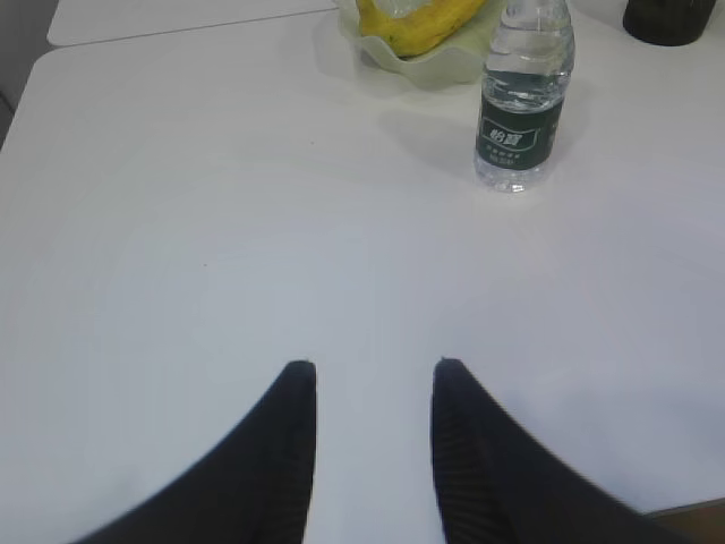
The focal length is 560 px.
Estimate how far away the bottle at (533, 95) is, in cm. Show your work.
True size ≈ 5.9 cm
Endpoints: (481, 82), (563, 103)
Size in pixels = √((563 - 481)² + (103 - 82)²) = 85 px
Depth = focal length · true size / size in pixels = 560 · 5.9 / 85 = 38.9 cm
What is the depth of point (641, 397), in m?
0.342
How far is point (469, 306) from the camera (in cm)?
39.0
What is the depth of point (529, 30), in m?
0.354
